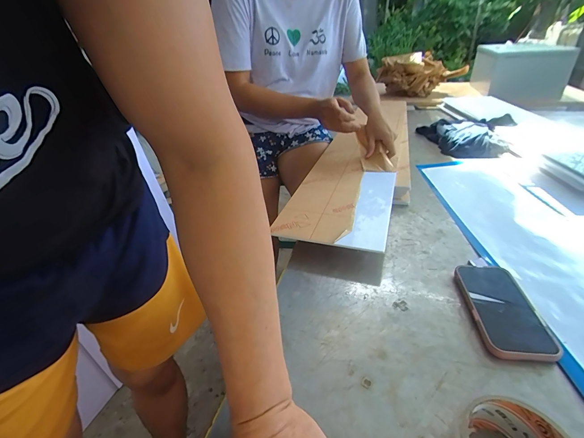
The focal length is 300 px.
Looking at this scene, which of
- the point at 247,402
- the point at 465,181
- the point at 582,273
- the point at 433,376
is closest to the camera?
the point at 247,402

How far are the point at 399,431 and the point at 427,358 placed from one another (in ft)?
0.30

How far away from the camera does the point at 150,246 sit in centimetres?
49.5

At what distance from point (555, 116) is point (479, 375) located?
1.41m

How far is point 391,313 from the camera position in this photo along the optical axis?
0.41 metres

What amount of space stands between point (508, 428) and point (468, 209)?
1.438ft

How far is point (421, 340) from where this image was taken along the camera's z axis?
14.79 inches

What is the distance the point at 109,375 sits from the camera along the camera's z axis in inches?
42.18

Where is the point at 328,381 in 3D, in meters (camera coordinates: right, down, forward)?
(0.042, 0.184, 0.341)

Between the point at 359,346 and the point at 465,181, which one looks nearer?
the point at 359,346

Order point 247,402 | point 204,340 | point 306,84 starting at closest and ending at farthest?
point 247,402 → point 306,84 → point 204,340

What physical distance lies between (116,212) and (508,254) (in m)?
0.61

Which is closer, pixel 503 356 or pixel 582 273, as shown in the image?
pixel 503 356

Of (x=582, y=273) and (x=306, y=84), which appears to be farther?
(x=306, y=84)

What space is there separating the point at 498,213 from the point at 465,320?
31.1cm

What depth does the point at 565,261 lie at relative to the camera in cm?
46.6

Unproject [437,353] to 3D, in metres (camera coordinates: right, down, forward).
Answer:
(0.173, 0.160, 0.360)

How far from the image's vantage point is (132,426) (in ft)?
3.24

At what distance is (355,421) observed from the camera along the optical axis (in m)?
0.30

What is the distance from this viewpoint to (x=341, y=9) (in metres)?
0.86

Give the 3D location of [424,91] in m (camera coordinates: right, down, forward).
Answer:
(0.657, -0.633, 1.504)

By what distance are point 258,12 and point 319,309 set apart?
0.74 metres

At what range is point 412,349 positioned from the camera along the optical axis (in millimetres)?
368
